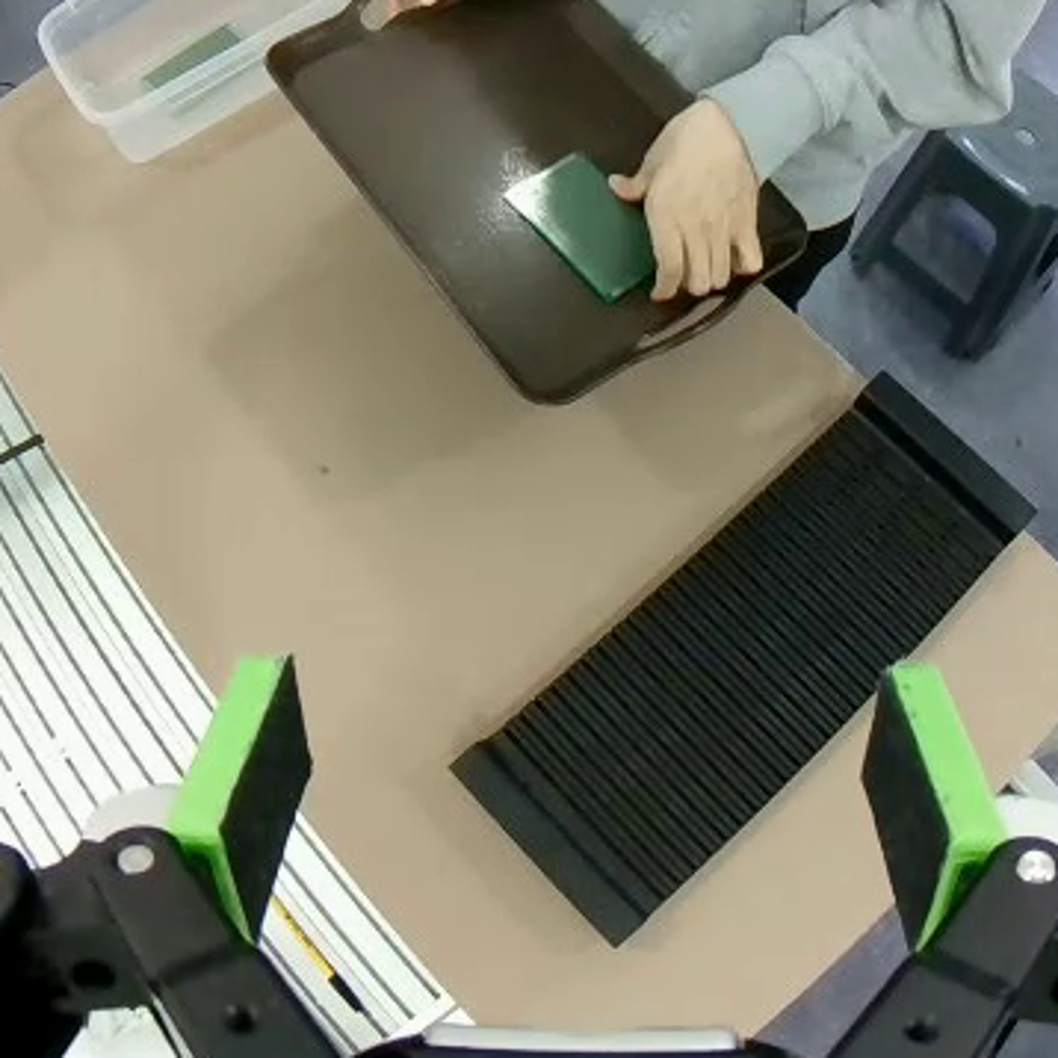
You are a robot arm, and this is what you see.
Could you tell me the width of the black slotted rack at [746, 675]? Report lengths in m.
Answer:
~0.180 metres
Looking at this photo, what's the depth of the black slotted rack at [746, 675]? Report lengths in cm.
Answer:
~78.0 centimetres
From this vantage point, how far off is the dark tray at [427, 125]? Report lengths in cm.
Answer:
~82.2 centimetres
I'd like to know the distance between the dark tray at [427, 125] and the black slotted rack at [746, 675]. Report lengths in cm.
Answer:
~49.6 centimetres
